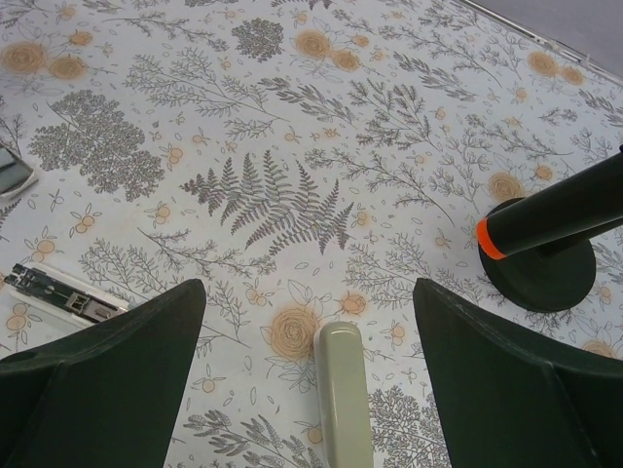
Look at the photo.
From the camera, how far is pixel column 376, row 340? (in cm) Answer in JSON.
=> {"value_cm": 32.0}
For this photo, is pixel column 276, row 365 or pixel column 379, row 92 closer to the camera? Answer in JSON.
=> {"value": "pixel column 276, row 365"}
Next: pixel column 602, row 284 or pixel column 394, row 389, which is closer to the camera? Answer in JSON.
=> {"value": "pixel column 394, row 389"}
Is pixel column 297, row 232 less than 80 centimeters from the camera? Answer in JSON.
=> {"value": true}
How far from the camera would you say pixel column 367, row 370 is? (in cm) Answer in JSON.
=> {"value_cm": 31.1}
How far is pixel column 276, row 365 away from pixel column 394, row 389? (in cm) Answer in JSON.
=> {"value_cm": 9.8}
